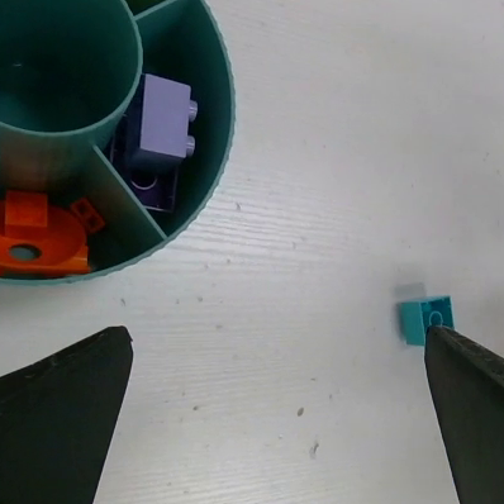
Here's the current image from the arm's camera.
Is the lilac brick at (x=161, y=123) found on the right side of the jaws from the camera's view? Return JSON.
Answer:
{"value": false}
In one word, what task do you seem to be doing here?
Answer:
Sorting
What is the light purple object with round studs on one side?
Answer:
It is a toy building brick.
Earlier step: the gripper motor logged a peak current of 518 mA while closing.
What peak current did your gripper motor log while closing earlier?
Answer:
518 mA
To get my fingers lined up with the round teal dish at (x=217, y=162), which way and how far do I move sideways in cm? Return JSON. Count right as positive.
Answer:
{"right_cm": -2.5}
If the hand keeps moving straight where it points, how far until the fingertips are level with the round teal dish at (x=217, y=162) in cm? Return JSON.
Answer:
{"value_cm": 8.5}
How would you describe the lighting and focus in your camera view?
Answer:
Dim, slightly soft focus
